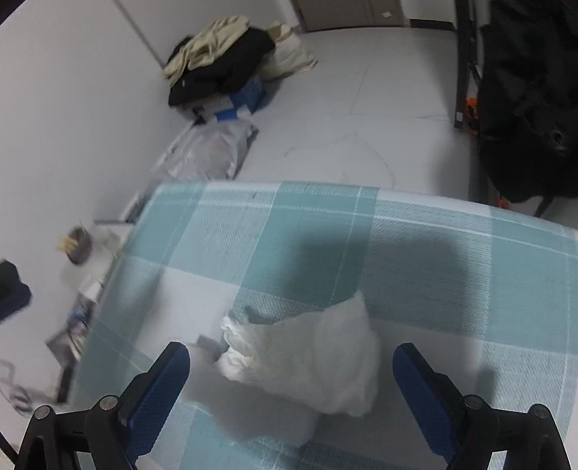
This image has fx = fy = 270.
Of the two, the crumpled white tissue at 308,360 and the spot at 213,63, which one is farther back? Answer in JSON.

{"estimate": "spot at 213,63"}

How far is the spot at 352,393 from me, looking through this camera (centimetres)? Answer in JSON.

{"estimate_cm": 9.1}

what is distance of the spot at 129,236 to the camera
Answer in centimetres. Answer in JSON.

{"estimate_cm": 22.7}

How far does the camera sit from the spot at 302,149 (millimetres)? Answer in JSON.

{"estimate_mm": 874}

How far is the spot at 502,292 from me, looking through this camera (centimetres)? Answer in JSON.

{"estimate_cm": 9.9}

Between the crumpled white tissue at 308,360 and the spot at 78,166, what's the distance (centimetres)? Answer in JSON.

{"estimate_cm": 102.3}

